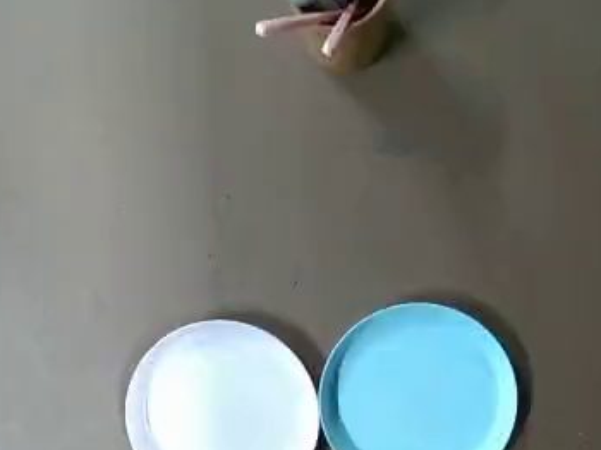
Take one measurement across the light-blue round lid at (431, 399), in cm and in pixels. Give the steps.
True size ≈ 18.3 cm
Opposite edges: (320, 399), (516, 399)
Size in pixels = 516 − 320 = 196 px
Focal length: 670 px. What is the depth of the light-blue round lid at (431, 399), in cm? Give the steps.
Distance = focal length × true size ÷ size in pixels = 670 × 18.3 ÷ 196 = 62.6 cm
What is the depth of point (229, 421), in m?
0.64
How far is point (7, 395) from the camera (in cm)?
65.1
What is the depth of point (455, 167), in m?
0.61
